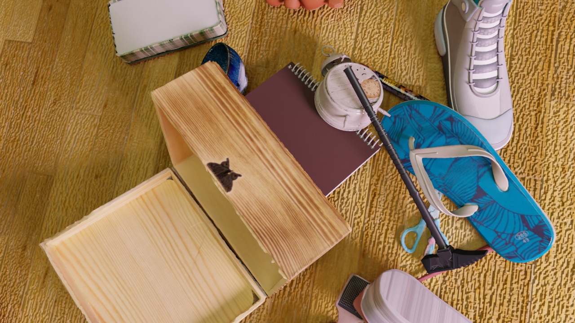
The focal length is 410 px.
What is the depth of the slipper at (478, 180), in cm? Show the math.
Edge pixels: (401, 102), (528, 262)
Real span across the view ~ 29.3 cm
Span in the image = sqrt((528 - 401)**2 + (262 - 102)**2) = 204 px
Distance from the camera = focal length * real span / span in the image = 410 * 29.3 / 204 = 58.9 cm
